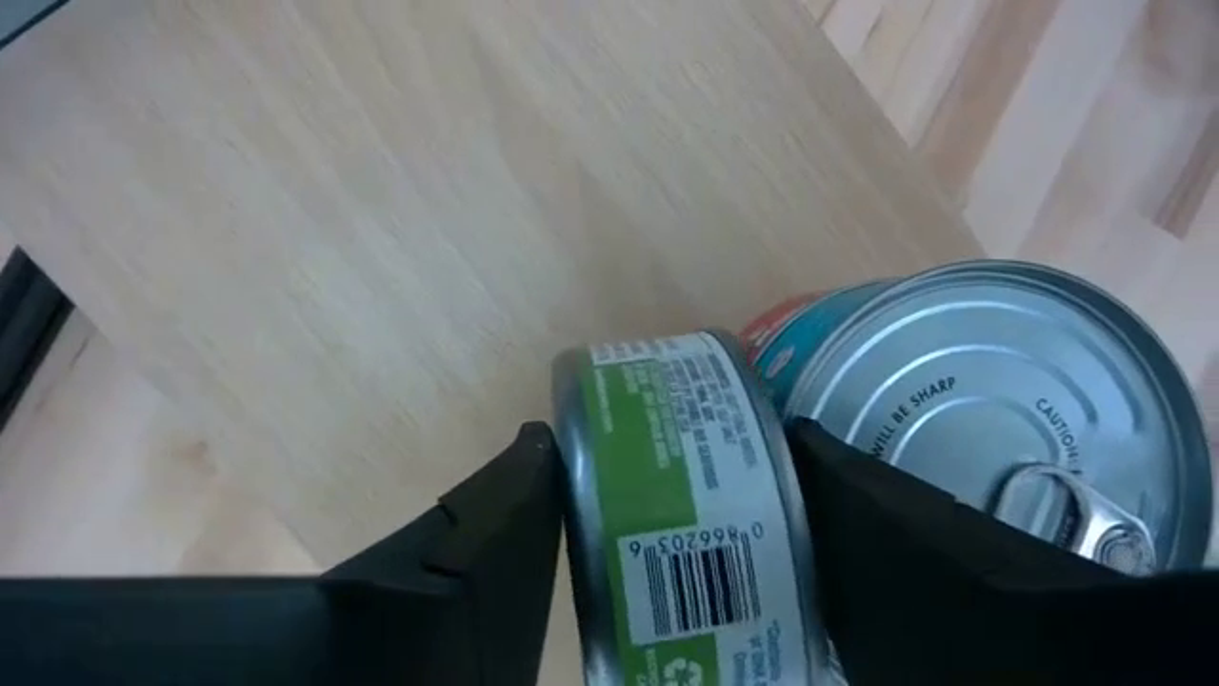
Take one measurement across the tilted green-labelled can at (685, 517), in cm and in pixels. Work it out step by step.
Physical span ≈ 3.3 cm
Endpoints: (568, 531), (803, 503)
Apparent span = √((803 − 568)² + (531 − 503)²) = 237 px
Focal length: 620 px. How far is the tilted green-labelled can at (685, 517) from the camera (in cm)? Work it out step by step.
Distance from the camera = focal length × physical span ÷ apparent span = 620 × 3.3 ÷ 237 = 8.6 cm
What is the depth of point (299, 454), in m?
0.156
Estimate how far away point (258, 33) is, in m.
0.151
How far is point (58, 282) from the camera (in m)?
0.147
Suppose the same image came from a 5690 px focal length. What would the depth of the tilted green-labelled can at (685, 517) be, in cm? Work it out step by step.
Distance from the camera = focal length × physical span ÷ apparent span = 5690 × 3.3 ÷ 237 = 79.2 cm
